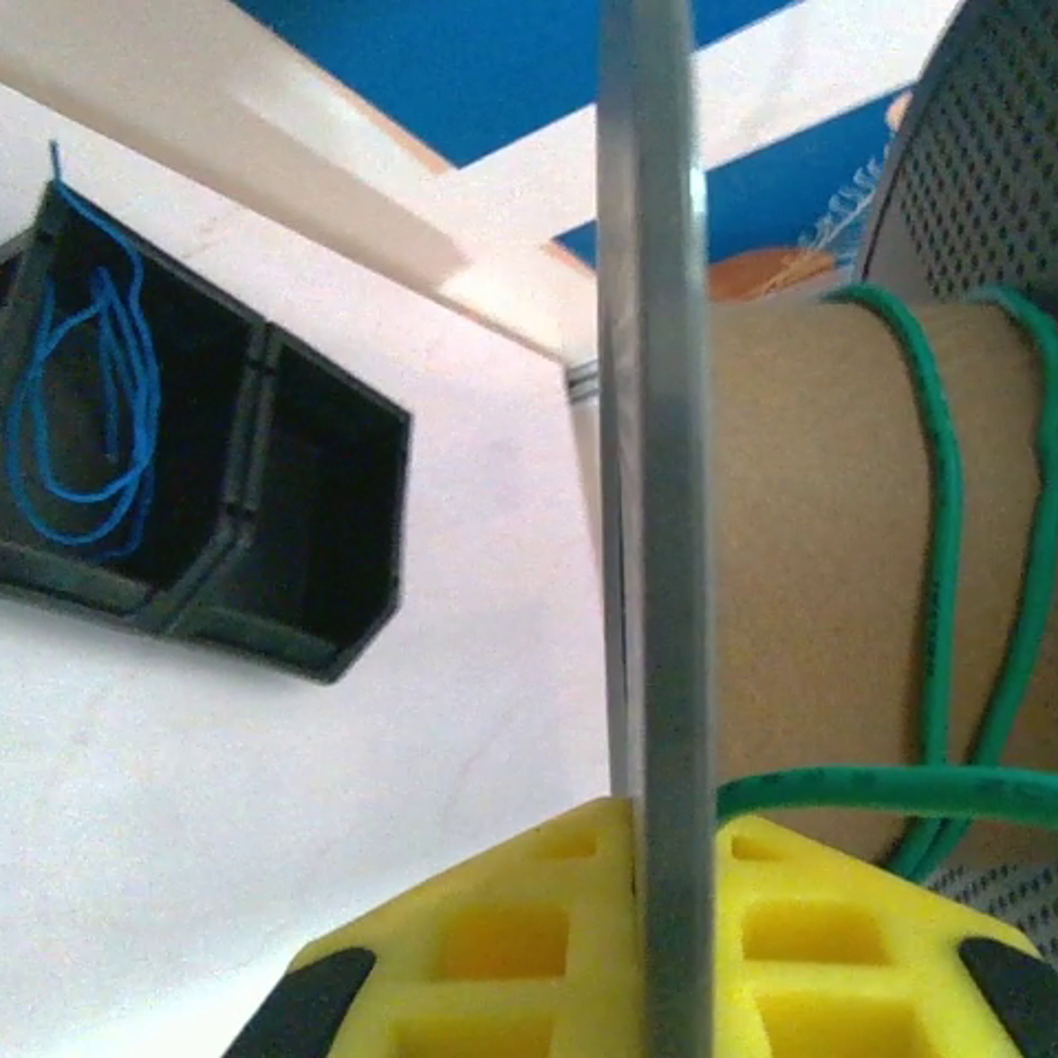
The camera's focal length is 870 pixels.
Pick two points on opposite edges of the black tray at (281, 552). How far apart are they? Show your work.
Actual span ≈ 18.2 cm
Edges: (124, 624), (215, 288)
Span in the image = √((215 - 124)² + (624 - 288)²) = 348 px
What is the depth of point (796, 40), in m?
0.556
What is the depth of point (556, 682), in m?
0.816
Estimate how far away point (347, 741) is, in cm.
56.9
